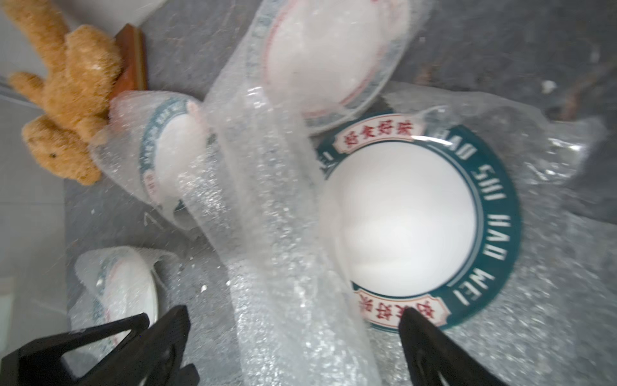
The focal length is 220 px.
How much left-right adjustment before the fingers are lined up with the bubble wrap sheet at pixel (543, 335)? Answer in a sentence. The side offset from the fingertips to the bubble wrap sheet at pixel (543, 335) works out to 0.20 metres right.
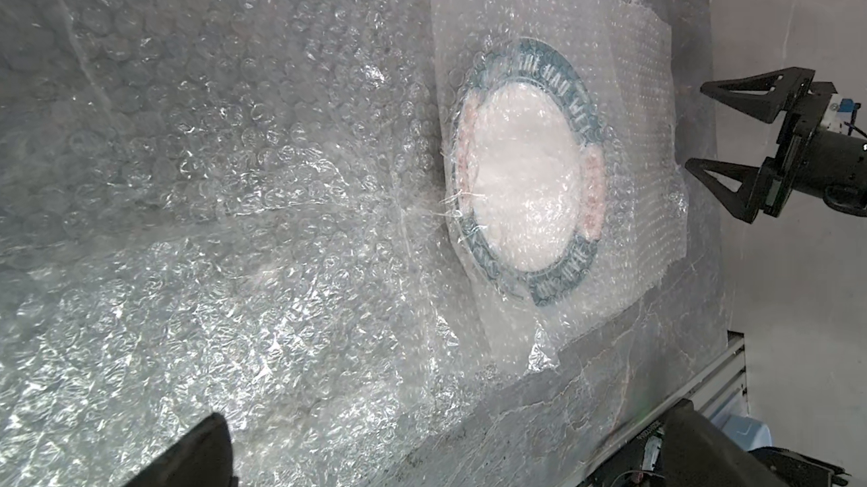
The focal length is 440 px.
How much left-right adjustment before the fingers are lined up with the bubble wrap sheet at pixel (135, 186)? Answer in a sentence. The side offset from the fingertips to the bubble wrap sheet at pixel (135, 186) works out to 0.13 metres left.
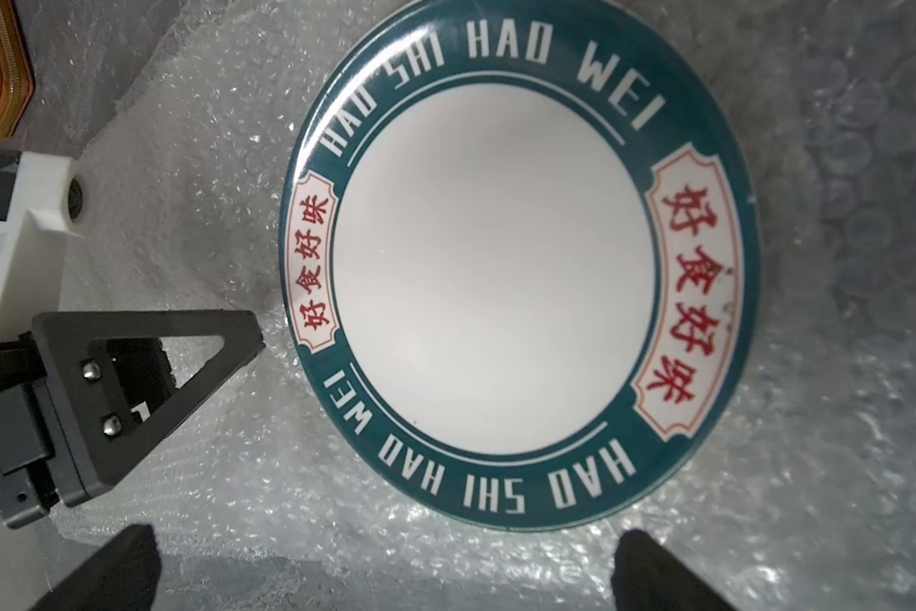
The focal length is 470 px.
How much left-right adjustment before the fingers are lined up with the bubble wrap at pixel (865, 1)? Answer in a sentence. The side offset from the fingertips to the bubble wrap at pixel (865, 1) works out to 0.11 metres right.
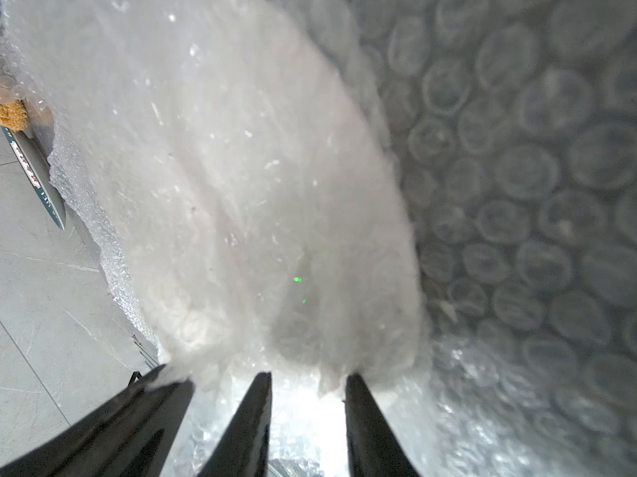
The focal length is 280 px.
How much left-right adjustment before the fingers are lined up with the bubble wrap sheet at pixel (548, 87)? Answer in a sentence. The side offset from the fingertips to the bubble wrap sheet at pixel (548, 87) works out to 0.04 metres right.
